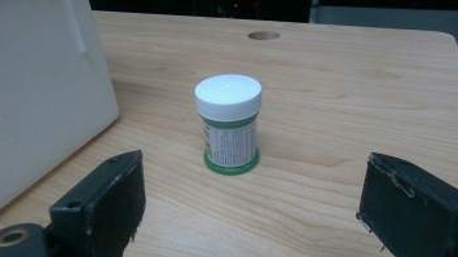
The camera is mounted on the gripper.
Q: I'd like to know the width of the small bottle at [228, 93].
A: 3.1 cm
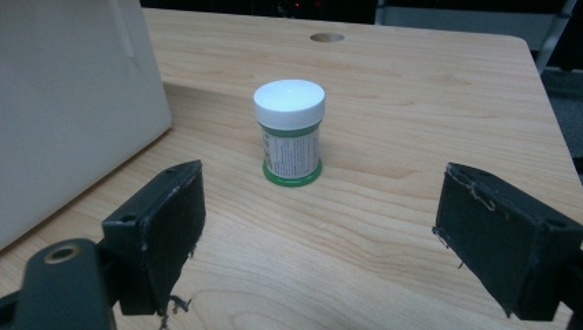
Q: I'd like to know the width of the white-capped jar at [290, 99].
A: 3.1 cm
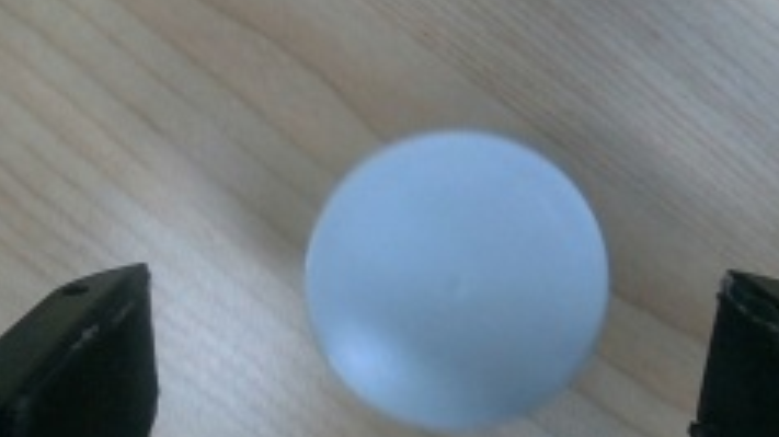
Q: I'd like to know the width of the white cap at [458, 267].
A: 4.0 cm
